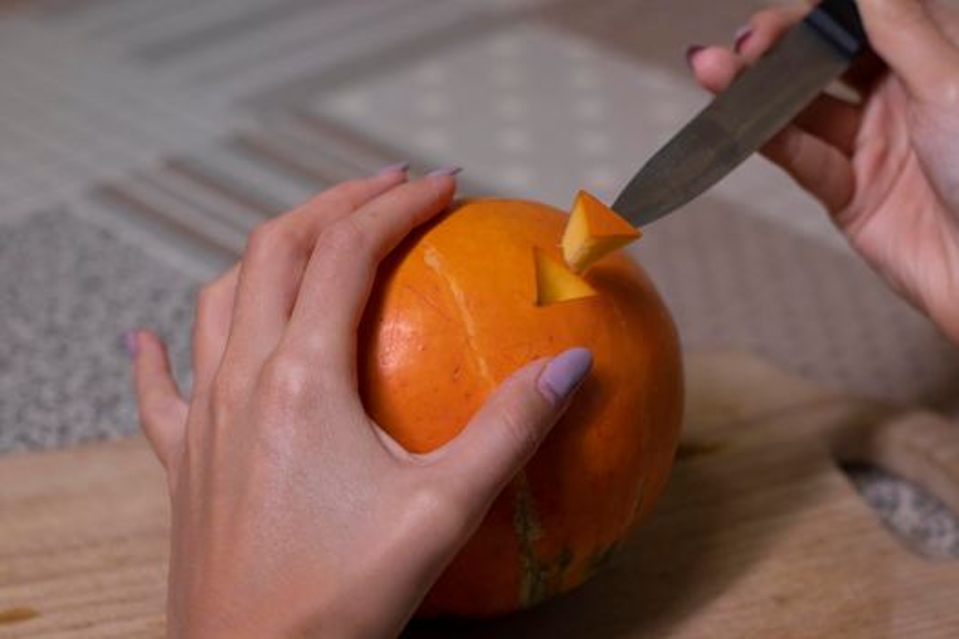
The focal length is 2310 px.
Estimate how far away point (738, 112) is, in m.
0.95
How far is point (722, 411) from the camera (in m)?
1.07
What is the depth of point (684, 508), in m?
1.00
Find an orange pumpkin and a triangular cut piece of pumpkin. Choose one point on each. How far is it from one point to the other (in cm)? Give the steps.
Orange pumpkin: pixel (484, 342), depth ≈ 83.2 cm
Triangular cut piece of pumpkin: pixel (594, 232), depth ≈ 83.2 cm
Difference across the image ≈ 5.6 cm
Depth difference = 83.2 - 83.2 = 0.0 cm
Total distance = √(difference across the image² + depth difference²) = √(5.6² + 0.0²) = 5.6 cm
